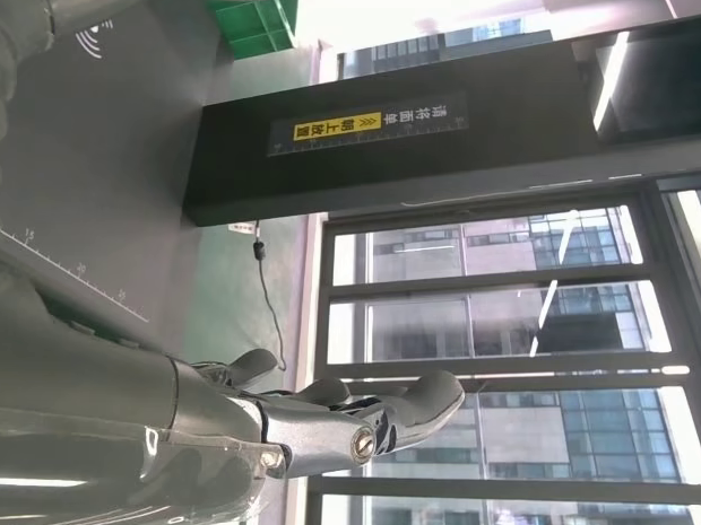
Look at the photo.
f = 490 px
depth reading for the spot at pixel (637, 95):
42.4 cm.
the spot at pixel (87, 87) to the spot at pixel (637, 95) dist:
45.7 cm.
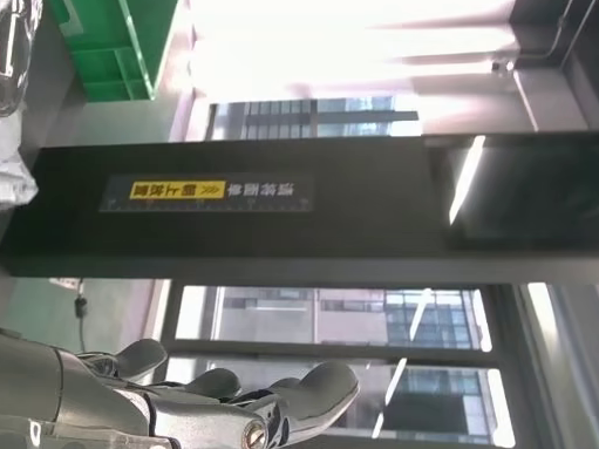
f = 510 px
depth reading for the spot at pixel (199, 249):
43.6 cm.
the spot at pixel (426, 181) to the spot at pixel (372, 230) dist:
6.8 cm.
